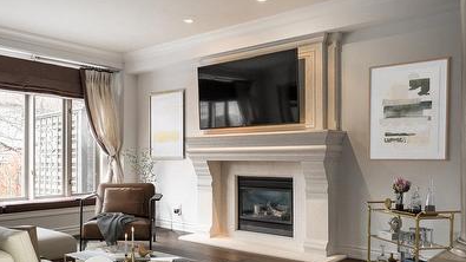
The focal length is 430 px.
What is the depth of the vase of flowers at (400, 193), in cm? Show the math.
Opposite edges: (405, 178), (395, 209)
Physical span ≈ 30.0 cm
Span in the image = sqrt((405 - 395)^2 + (209 - 178)^2) = 33 px
Distance from the camera = focal length * physical span / span in the image = 430 * 30.0 / 33 = 390.9 cm
